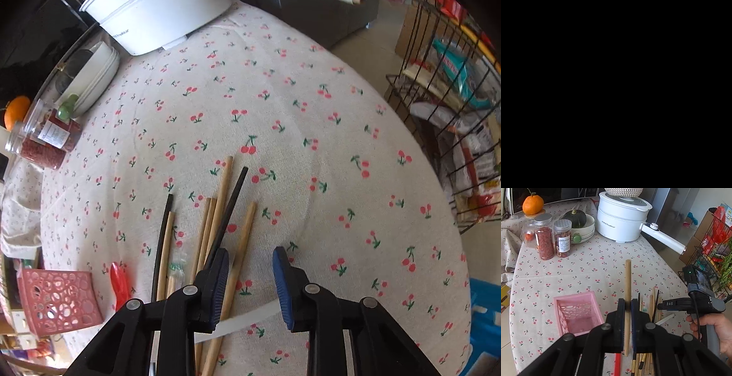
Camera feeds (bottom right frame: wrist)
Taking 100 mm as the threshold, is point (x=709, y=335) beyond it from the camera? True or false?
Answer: true
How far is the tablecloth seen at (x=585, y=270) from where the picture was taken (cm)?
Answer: The tablecloth seen at (x=585, y=270) sits about 38.1 cm away.
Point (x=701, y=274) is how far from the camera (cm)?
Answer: About 22.4 cm.
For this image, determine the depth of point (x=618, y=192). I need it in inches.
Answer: Its depth is about 14.7 in.
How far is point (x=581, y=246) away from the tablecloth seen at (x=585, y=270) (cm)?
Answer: About 12.4 cm apart.
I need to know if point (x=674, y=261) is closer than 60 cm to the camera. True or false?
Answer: false
